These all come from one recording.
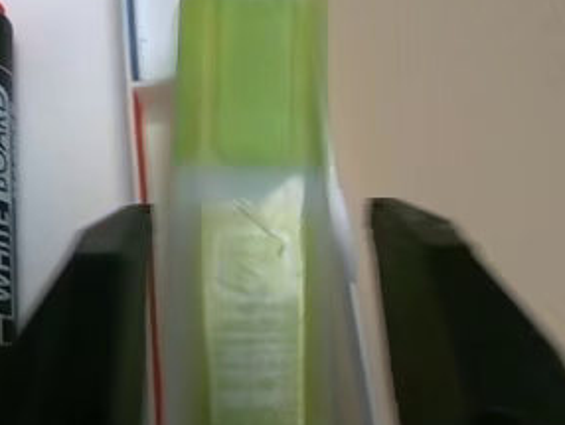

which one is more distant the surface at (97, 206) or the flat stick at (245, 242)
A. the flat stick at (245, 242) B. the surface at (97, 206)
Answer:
B
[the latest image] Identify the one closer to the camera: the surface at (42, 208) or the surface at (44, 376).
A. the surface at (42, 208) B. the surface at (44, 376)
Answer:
B
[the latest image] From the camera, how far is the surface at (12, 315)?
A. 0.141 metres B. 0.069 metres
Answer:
A
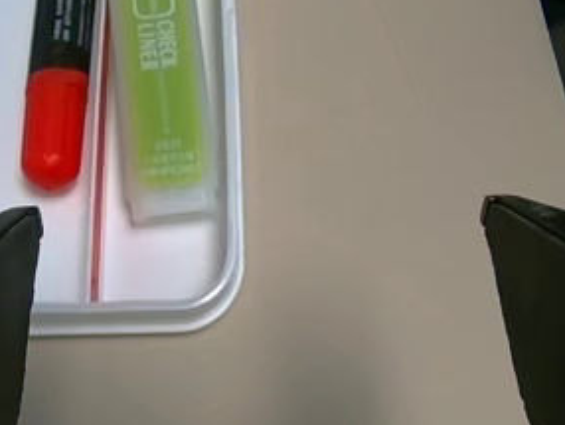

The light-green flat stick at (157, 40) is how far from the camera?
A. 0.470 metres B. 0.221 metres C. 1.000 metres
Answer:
B
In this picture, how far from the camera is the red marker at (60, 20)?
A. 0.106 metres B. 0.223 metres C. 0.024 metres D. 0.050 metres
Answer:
B
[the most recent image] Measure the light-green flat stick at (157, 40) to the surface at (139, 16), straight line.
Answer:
0.009 metres
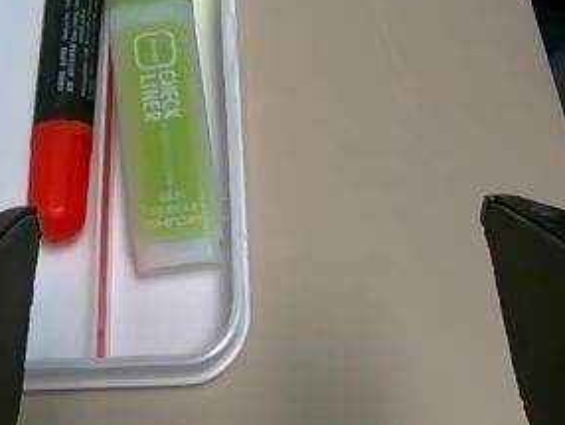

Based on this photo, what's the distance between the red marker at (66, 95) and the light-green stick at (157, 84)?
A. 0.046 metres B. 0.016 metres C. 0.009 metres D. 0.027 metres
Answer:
D
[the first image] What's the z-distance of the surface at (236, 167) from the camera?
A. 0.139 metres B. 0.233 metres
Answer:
A
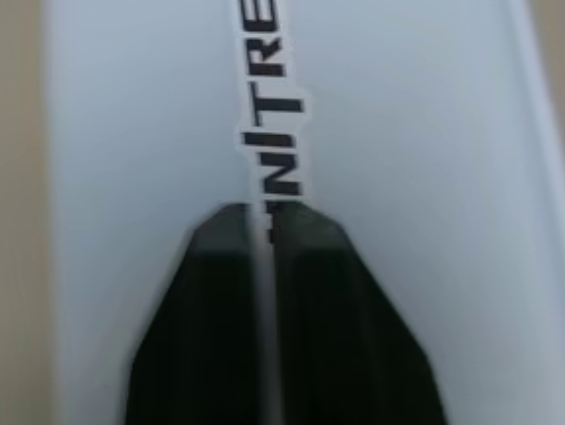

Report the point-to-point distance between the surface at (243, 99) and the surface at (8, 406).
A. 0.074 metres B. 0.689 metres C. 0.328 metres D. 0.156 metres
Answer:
A
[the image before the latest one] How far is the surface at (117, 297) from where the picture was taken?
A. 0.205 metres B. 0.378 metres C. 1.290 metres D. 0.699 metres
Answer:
A
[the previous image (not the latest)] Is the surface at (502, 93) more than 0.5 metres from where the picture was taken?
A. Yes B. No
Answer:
B
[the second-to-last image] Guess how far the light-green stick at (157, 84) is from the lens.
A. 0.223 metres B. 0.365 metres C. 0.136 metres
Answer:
A
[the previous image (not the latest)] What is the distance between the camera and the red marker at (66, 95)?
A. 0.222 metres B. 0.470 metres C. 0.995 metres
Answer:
A
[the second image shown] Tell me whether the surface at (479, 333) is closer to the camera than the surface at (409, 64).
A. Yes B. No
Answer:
A
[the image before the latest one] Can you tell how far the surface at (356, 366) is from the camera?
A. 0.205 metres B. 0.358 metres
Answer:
A
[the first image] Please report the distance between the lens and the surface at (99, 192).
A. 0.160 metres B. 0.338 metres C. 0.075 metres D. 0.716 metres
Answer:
A
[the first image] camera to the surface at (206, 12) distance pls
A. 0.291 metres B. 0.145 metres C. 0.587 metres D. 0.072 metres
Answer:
B
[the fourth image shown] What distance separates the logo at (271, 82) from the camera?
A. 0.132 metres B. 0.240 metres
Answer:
A
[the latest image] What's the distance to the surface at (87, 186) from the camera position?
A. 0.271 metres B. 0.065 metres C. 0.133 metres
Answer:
C
